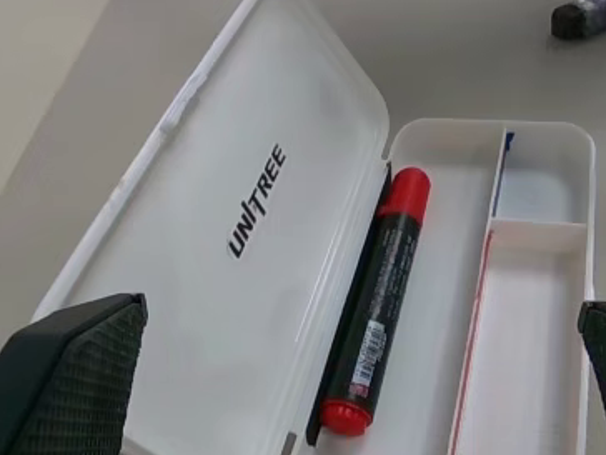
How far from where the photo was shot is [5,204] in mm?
362

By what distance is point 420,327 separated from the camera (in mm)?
242

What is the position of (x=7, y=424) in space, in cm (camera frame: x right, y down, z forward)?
(-2.9, 1.9, 6.3)

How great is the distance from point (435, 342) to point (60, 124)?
277mm

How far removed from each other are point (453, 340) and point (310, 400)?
0.194 feet

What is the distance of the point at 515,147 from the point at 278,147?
0.373 feet

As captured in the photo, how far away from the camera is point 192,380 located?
0.612 ft

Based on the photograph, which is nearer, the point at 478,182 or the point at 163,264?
the point at 163,264

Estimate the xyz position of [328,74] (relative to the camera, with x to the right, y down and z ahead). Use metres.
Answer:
(0.011, -0.065, 0.285)

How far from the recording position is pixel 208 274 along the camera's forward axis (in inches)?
7.98

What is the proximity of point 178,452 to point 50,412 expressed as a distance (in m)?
0.12

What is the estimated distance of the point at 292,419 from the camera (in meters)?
0.21

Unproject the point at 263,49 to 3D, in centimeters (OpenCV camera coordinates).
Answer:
(-1.5, -6.8, 25.6)

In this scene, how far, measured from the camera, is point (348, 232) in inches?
10.26

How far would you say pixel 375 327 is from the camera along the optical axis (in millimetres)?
225

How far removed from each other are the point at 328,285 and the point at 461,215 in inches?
2.80

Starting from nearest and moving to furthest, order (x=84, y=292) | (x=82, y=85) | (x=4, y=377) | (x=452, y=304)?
(x=4, y=377)
(x=84, y=292)
(x=452, y=304)
(x=82, y=85)

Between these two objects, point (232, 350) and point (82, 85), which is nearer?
point (232, 350)

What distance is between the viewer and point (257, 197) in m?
0.23

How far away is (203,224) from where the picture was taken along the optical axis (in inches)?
8.17

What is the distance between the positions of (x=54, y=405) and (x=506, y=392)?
17.9 centimetres

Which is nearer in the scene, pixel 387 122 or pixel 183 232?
pixel 183 232

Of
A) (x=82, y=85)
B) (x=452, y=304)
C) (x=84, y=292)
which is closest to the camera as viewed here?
(x=84, y=292)
